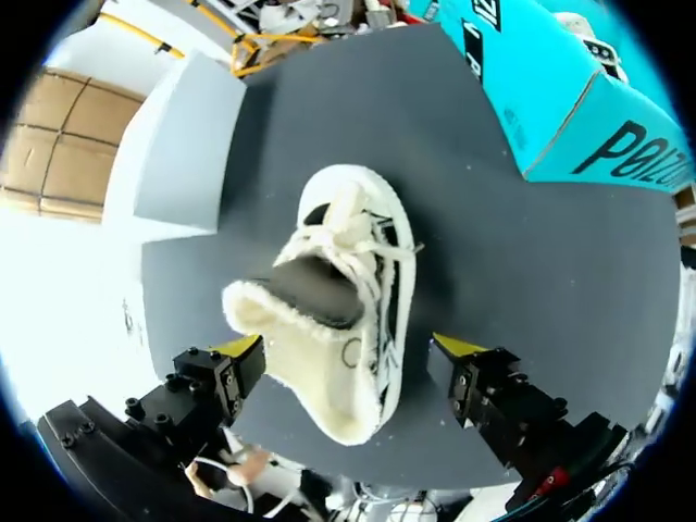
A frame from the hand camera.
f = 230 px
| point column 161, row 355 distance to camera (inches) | 15.4 |
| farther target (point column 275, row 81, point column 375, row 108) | point column 275, row 81 |
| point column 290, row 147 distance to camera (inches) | 10.4 |
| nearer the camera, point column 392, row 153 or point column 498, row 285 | point column 498, row 285 |
